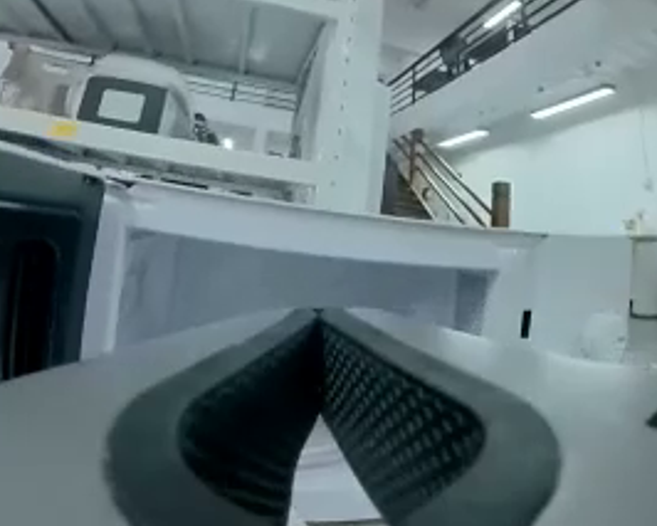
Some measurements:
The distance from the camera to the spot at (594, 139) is 358.4 cm.
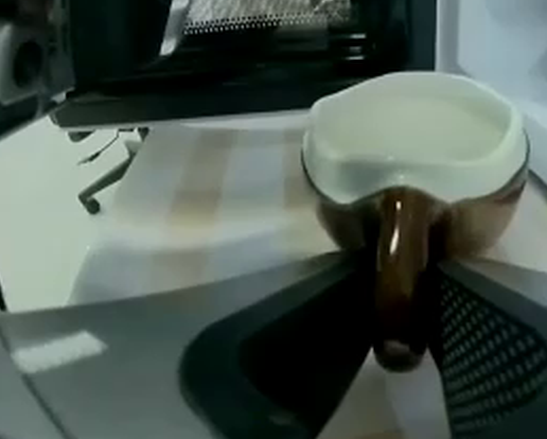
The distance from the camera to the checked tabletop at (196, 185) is 23.4 cm.
